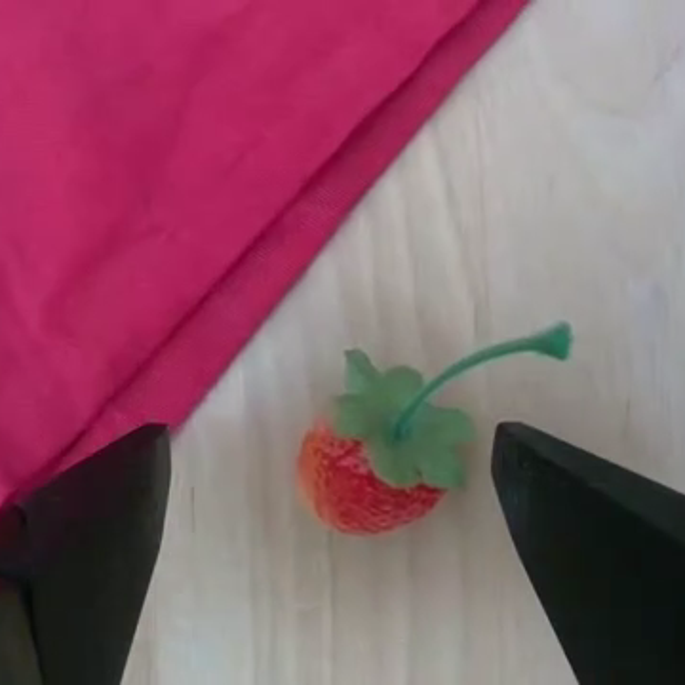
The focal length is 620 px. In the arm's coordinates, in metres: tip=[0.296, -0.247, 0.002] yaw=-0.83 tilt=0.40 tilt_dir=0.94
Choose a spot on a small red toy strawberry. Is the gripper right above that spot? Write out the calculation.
Small red toy strawberry: at (379, 463)
Going straight down, the gripper lands at: (337, 455)
Gap right in the image: about 0.007 m
Gap up in the image: about -0.001 m
Image right, in the arm's axes = (cos(yaw), sin(yaw)) = (cos(-0.83), sin(-0.83)) = (0.675, -0.738)
Image up, in the arm's axes = (-sin(yaw), cos(yaw)) = (0.738, 0.675)
Move = gap right * image right + gap up * image up = 0.007 * (0.675, -0.738) + (-0.001) * (0.738, 0.675) = (0.004, -0.006) m
Goal = tip + move = (0.296, -0.247) + (0.004, -0.006) = (0.300, -0.253) m
Length of the move = sqrt(0.004^2 + (-0.006)^2) = 0.007 m
Lined up (within 0.02 m)? 0.007 < 0.02, so yes
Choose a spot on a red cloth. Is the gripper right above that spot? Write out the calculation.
Red cloth: at (12, 193)
Going straight down, the gripper lands at: (337, 455)
Gap right in the image: about -0.065 m
Gap up in the image: about 0.052 m
Image right, in the arm's axes = (cos(yaw), sin(yaw)) = (cos(-0.83), sin(-0.83)) = (0.675, -0.738)
Image up, in the arm's axes = (-sin(yaw), cos(yaw)) = (0.738, 0.675)
Move = gap right * image right + gap up * image up = -0.065 * (0.675, -0.738) + 0.052 * (0.738, 0.675) = (-0.005, 0.083) m
Goal = tip + move = (0.296, -0.247) + (-0.005, 0.083) = (0.291, -0.164) m
Length of the move = sqrt((-0.005)^2 + 0.083^2) = 0.083 m
Lined up (within 0.02 m)? 0.083 >= 0.02, so no
